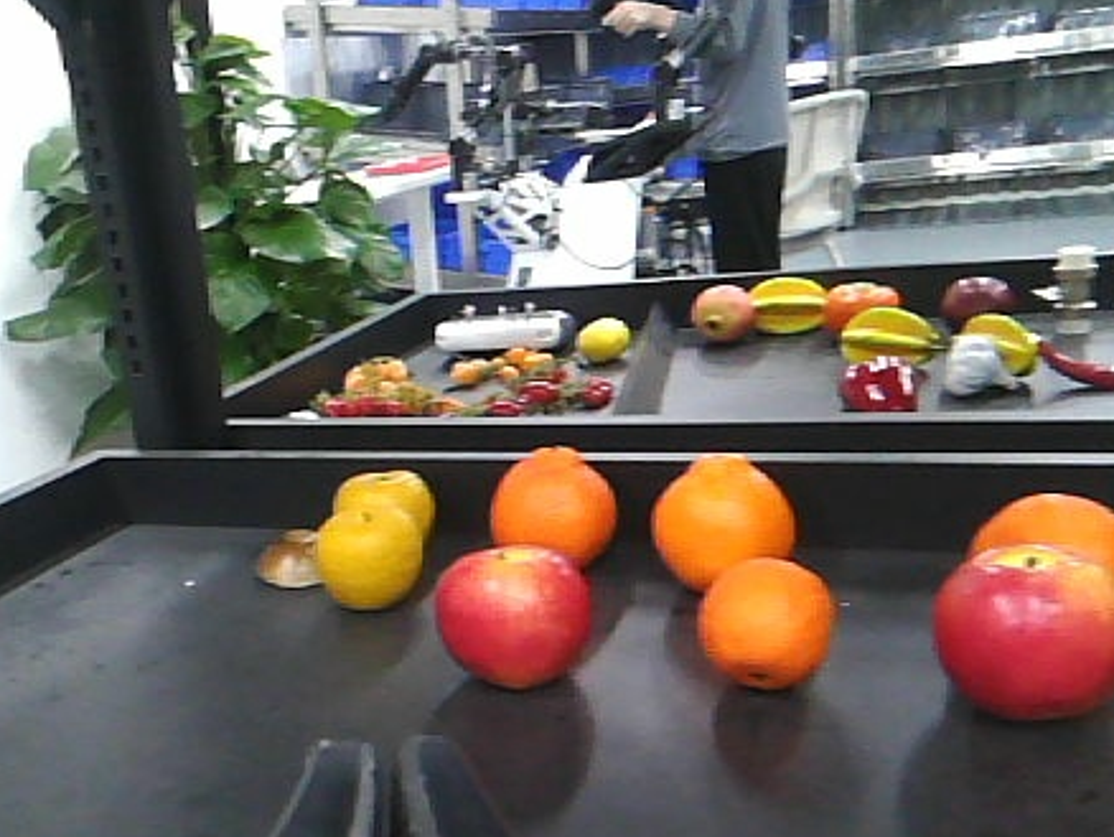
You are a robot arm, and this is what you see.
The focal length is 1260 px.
Question: With y measured upward from the image's bottom edge, which of the pink-red apple at (723, 311) or the smaller orange at (1061, 520) comes first when sorting by y descending?
A) the smaller orange
B) the pink-red apple
Answer: B) the pink-red apple

Question: Which side of the pink-red apple at (723, 311) needs a block so the dark red apple at (509, 604) can't slide sideways into it, right or left, from the camera's view?
A) right
B) left
Answer: B) left

Question: Between the pink-red apple at (723, 311) and the dark red apple at (509, 604), which has the larger pixel column number, counting from the image's left edge: the dark red apple at (509, 604) or the pink-red apple at (723, 311)?
A) the pink-red apple
B) the dark red apple
Answer: A) the pink-red apple

Question: Considering only the pink-red apple at (723, 311) and the dark red apple at (509, 604), is the dark red apple at (509, 604) in the background or the foreground?
A) the background
B) the foreground
Answer: B) the foreground

